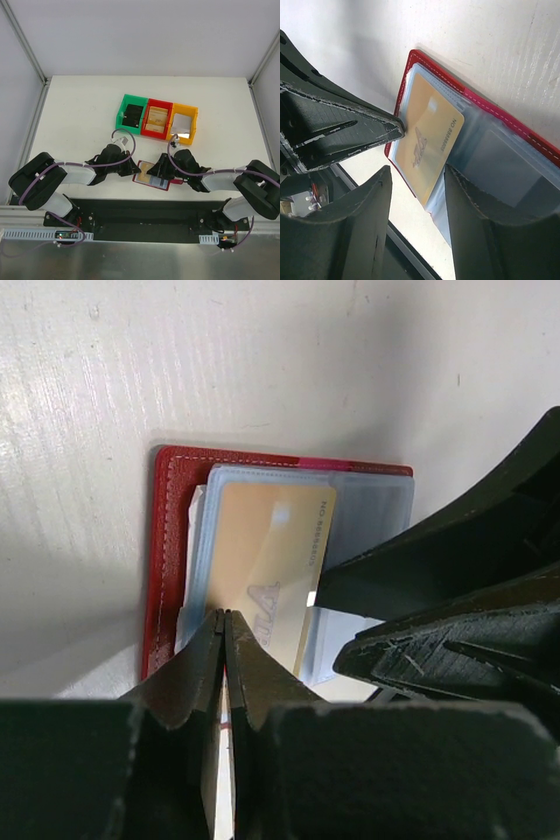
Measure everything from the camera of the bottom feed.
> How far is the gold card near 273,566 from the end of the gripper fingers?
roughly 1.1 inches
